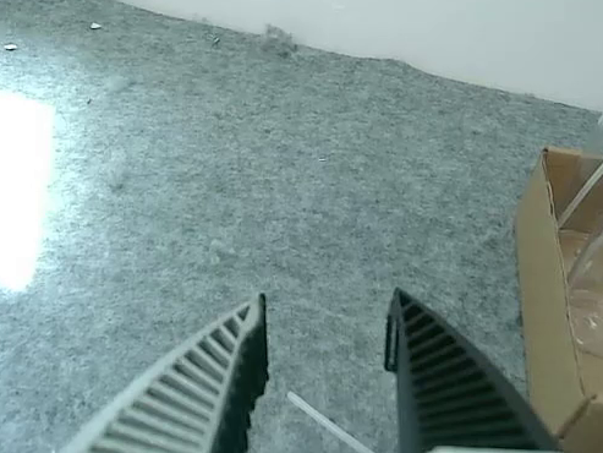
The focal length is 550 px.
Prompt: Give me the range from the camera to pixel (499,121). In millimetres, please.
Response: 477 millimetres

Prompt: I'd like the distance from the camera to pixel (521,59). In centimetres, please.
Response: 51.1 centimetres

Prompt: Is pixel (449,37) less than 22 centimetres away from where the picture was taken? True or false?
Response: false

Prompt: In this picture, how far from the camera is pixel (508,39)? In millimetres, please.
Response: 504 millimetres

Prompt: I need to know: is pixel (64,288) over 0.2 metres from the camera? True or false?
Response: true

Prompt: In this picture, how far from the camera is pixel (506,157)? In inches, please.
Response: 17.6 inches

